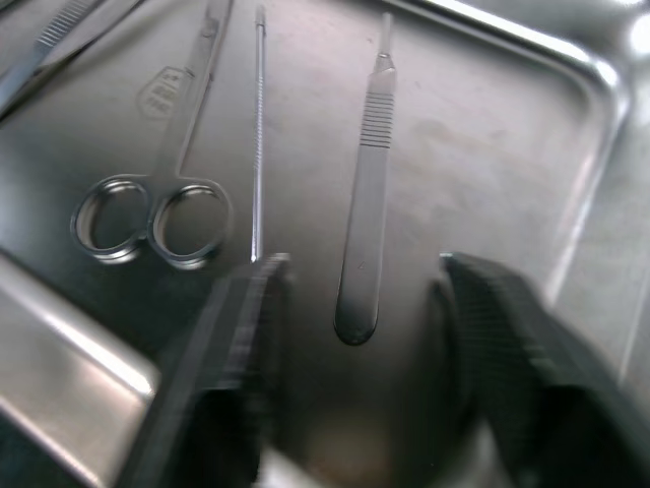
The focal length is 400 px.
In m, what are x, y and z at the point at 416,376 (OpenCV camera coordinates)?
(0.023, 0.035, 0.100)

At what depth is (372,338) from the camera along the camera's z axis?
0.336ft

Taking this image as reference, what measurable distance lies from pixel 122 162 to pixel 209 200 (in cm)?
3.1

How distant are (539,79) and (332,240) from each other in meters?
0.094

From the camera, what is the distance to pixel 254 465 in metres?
0.071

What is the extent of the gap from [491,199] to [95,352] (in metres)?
0.114

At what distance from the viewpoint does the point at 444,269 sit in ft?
0.349

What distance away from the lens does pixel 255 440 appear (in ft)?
0.227

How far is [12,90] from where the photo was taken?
0.135 m

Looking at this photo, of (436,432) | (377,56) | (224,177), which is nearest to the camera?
(436,432)

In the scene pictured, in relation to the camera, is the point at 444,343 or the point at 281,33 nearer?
the point at 444,343

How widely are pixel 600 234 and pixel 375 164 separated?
0.222ft

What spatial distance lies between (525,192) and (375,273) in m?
0.051

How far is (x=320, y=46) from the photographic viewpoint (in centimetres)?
13.9

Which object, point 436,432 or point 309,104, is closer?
point 436,432

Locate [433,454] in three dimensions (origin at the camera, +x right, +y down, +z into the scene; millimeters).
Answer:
(24, 48, 88)

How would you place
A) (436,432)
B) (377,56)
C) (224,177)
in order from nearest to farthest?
(436,432) < (224,177) < (377,56)

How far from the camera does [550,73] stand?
5.35 inches

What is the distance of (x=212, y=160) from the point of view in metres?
0.120

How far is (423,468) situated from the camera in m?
0.086

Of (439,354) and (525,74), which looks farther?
(525,74)

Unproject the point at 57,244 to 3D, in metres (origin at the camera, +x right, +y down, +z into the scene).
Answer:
(-0.079, 0.002, 0.115)

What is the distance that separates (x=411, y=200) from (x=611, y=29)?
0.092 m
